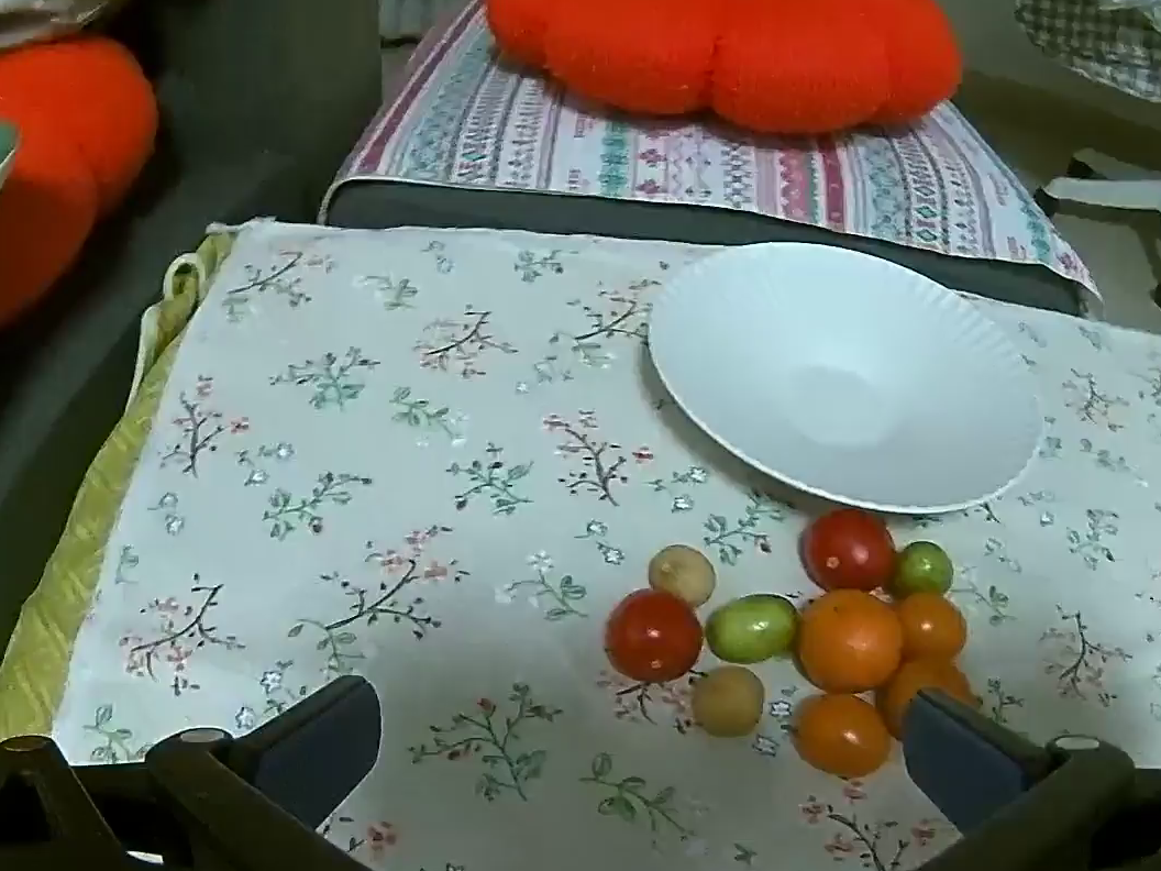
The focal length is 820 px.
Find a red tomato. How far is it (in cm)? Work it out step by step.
Position in the image: (651, 629)
Endpoints: (605, 635), (701, 635)
Span in the image = 701 - 605 = 96 px
Actual span ≈ 3.7 cm
Distance from the camera = focal length × actual span / span in the image = 820 × 3.7 / 96 = 31.6 cm
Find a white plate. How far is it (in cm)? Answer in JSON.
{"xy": [864, 386], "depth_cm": 44.6}
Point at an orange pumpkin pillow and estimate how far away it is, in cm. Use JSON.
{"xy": [766, 33], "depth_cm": 45.7}
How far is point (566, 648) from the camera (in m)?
0.321
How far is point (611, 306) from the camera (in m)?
0.469
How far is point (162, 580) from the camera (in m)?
0.312
